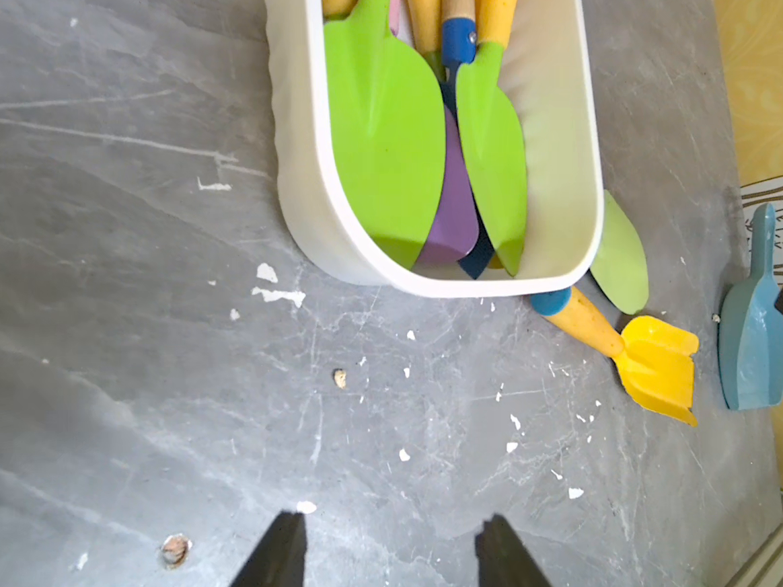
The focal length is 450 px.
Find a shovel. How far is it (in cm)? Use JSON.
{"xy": [753, 326], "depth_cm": 46.5}
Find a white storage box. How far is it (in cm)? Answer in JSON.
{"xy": [547, 60], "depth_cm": 25.0}
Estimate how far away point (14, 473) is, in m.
0.140
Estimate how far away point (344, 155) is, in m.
0.186
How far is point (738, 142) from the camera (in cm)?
59.4
